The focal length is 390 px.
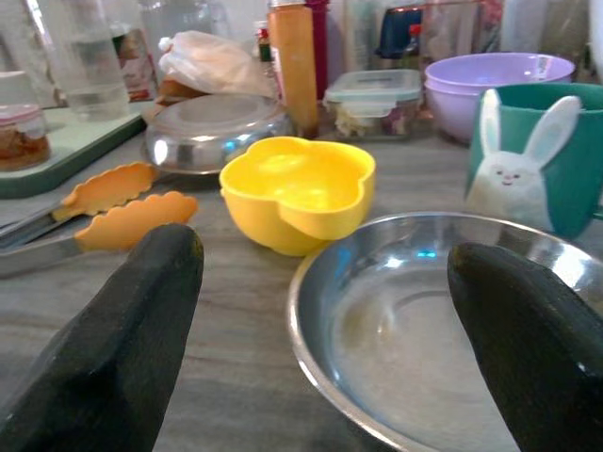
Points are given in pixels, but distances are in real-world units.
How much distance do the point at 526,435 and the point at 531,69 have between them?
44.3cm

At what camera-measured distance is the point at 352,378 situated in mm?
168

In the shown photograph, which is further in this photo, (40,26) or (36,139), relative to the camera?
(40,26)

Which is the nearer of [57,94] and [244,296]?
[244,296]

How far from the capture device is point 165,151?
0.371 m

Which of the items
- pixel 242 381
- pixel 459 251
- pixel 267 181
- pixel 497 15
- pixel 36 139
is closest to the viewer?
pixel 459 251

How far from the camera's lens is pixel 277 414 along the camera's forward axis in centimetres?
16.3

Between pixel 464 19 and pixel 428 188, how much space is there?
0.278 meters

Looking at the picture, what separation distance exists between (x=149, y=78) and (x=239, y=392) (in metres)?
0.704

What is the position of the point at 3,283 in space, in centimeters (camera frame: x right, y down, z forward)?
(-21.0, 4.2, 26.5)

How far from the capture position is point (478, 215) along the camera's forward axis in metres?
0.229

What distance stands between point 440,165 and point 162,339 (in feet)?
1.149

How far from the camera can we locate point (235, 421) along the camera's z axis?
0.532 ft

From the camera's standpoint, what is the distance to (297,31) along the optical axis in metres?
0.424

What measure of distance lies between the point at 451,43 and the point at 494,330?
19.45 inches

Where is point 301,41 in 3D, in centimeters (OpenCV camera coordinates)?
(-0.5, -20.4, 43.0)

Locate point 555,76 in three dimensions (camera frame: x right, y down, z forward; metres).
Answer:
(0.249, -0.146, 0.381)

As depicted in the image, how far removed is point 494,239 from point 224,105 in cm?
31.4

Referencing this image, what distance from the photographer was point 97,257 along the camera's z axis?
0.281 meters

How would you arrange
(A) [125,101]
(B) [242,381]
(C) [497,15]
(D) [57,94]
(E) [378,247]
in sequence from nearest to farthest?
(B) [242,381] → (E) [378,247] → (C) [497,15] → (A) [125,101] → (D) [57,94]

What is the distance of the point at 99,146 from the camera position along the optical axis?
49.2 centimetres

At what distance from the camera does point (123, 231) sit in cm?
27.5

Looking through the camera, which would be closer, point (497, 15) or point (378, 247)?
point (378, 247)
